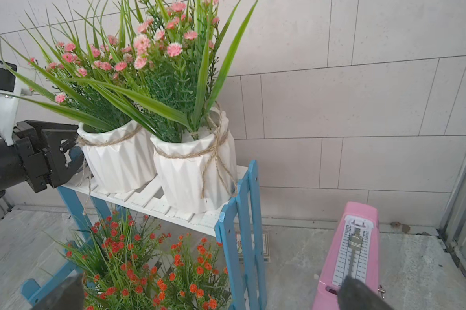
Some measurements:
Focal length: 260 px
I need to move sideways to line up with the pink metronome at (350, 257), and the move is 0.19 meters to the right.
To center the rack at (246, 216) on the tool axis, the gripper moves 0.04 meters to the right and 0.14 meters down.
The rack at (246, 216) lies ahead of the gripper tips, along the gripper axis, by 0.18 meters.
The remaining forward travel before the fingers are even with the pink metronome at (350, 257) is 0.20 meters.
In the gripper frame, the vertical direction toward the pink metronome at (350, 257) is down.
